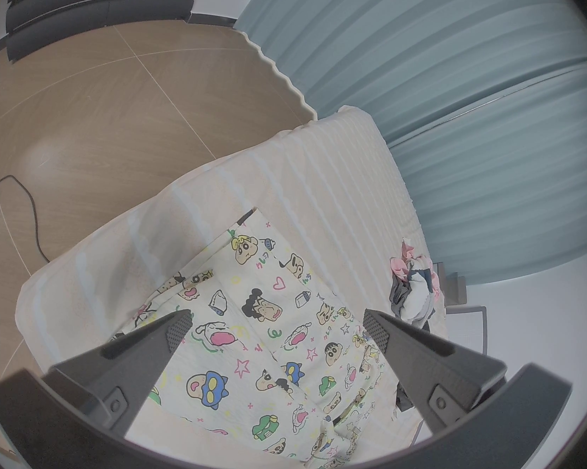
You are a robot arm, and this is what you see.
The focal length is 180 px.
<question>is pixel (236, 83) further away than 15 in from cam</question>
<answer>yes</answer>
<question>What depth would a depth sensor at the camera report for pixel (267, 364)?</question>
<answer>approximately 8.7 in</answer>
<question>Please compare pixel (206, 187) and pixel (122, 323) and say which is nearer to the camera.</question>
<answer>pixel (122, 323)</answer>
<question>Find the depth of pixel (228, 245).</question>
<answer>approximately 9.2 in</answer>
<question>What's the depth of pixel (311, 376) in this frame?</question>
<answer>approximately 10.7 in</answer>
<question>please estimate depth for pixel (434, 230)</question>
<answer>approximately 56.5 in</answer>
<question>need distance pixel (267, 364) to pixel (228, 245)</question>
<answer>approximately 6.9 in</answer>
